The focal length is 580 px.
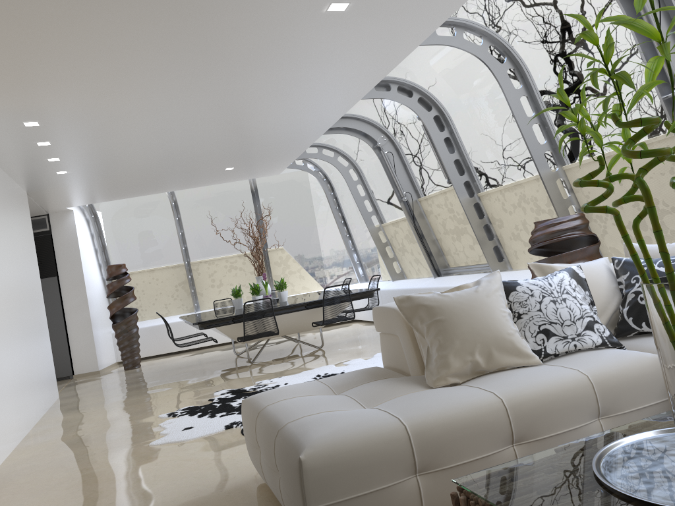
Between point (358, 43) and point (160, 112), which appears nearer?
point (358, 43)

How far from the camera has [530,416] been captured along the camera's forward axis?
248cm

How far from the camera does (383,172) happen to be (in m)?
9.37

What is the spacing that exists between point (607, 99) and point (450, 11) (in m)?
3.23

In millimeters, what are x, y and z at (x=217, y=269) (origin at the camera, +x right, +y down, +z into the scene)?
(-2394, 335, 11634)

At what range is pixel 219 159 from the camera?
819 centimetres

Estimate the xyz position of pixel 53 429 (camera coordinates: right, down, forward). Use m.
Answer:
(-2.85, 1.78, 5.87)

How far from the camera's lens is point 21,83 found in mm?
4418

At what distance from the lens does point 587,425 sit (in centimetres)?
257

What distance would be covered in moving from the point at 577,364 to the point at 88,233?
32.6ft

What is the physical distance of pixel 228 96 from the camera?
555 cm

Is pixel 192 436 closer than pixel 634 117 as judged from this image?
Yes

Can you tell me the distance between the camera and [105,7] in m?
3.51

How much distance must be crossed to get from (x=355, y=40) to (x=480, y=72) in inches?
81.1

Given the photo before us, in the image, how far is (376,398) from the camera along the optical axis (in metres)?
2.83

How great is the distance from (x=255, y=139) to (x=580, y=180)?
20.1 ft

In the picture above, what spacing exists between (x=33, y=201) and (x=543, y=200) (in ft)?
24.2

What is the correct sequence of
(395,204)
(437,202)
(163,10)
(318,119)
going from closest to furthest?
(163,10) < (318,119) < (437,202) < (395,204)

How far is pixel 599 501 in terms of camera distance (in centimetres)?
149

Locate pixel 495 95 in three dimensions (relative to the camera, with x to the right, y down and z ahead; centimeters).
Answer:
(169, -169, 627)

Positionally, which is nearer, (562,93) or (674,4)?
(562,93)

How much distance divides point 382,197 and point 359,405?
721 centimetres

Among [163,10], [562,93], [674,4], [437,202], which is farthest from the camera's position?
[437,202]
